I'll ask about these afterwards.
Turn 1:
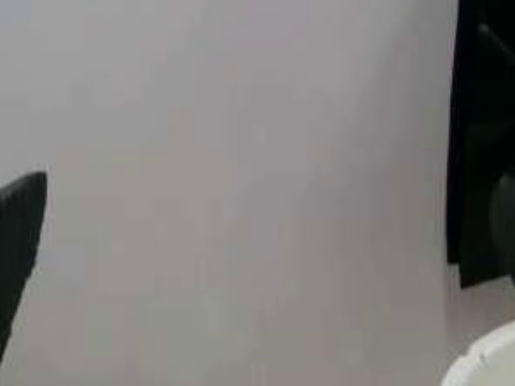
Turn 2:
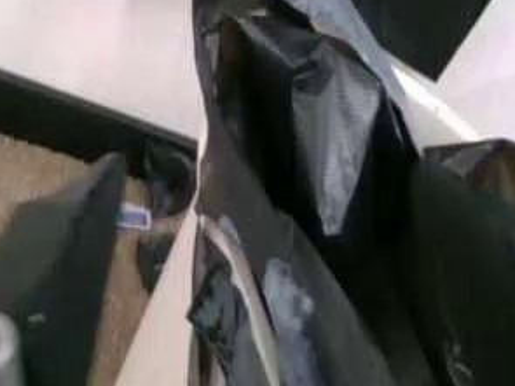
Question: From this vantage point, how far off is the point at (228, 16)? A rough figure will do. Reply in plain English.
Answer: Approximately 23 centimetres.

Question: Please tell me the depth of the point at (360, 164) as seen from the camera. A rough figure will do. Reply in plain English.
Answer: Roughly 26 centimetres from the viewpoint.

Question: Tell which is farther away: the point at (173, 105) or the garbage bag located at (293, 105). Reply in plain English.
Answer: The more distant is the point at (173, 105).

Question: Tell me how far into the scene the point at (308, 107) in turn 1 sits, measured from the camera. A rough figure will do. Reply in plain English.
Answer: Looks like 52 centimetres.

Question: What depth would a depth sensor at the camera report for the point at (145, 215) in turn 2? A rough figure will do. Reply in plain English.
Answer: The camera is 57 centimetres from the point at (145, 215) in turn 2.

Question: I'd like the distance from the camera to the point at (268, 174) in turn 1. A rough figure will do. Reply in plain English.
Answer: About 54 centimetres from the camera.

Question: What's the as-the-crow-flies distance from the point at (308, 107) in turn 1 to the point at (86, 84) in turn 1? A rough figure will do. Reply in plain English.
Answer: approx 21 centimetres

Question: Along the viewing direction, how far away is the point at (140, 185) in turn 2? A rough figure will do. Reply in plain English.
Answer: About 58 centimetres.

